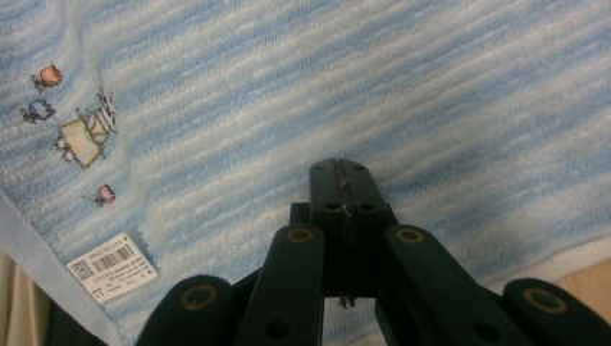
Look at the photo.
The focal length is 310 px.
Estimate, in the real 3D scene, the distance from the small white tag seen at (113, 265) to the towel seen at (404, 92).
about 15.3 cm

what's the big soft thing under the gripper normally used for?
it's normally used for drying things off.

the depth at the towel seen at (404, 92)?
about 13.0 cm

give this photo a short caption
gripper over a towel

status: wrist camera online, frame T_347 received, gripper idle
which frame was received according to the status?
T_347

What's the 3D distance point (556, 35) to point (322, 54)?
about 9.4 cm

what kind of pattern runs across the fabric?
it has soft blue and white stripes.

